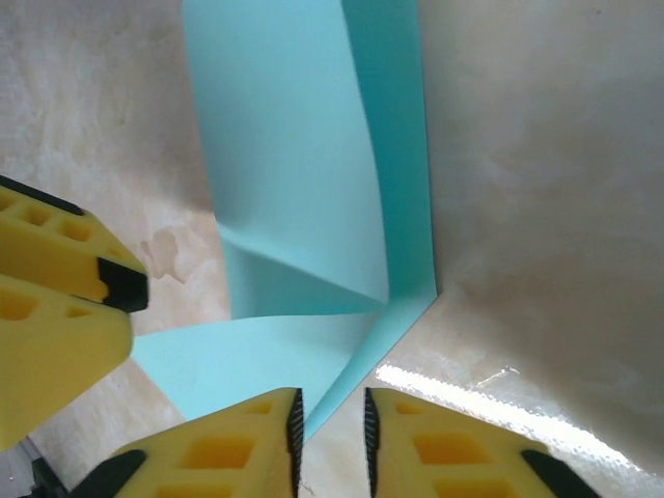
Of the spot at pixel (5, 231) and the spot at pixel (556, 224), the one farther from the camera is the spot at pixel (5, 231).
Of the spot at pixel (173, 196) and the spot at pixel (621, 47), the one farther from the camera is the spot at pixel (173, 196).
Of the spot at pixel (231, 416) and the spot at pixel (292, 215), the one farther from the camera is the spot at pixel (292, 215).
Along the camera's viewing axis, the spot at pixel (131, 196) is 23 cm out.
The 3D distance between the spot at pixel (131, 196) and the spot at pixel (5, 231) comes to 11 cm.
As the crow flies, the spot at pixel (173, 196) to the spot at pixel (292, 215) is 8 cm.
